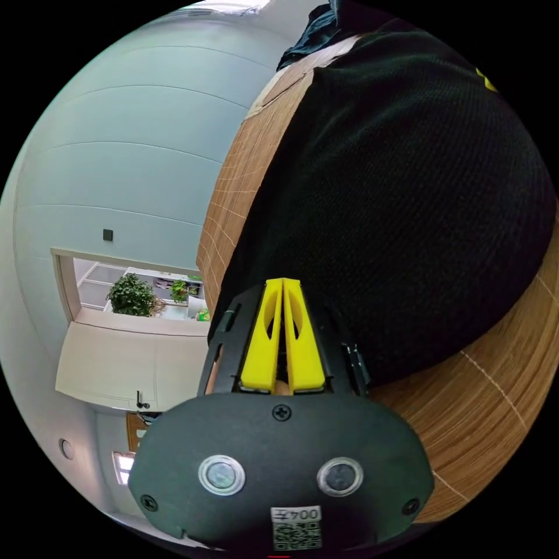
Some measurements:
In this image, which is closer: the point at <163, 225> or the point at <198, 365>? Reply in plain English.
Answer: The point at <163, 225> is the nearer one.
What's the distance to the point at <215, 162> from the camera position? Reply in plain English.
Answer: About 1118 mm.
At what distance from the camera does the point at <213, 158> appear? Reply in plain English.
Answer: The depth is 1094 mm.
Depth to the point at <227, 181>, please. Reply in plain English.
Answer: Depth: 609 mm.
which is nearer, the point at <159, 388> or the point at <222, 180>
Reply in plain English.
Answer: the point at <222, 180>
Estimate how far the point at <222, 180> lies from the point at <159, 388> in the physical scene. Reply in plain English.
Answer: Roughly 1962 mm.
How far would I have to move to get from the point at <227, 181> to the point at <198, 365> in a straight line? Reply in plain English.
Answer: 1949 mm or so.
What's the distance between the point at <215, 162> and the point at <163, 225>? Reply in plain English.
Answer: approx 709 mm
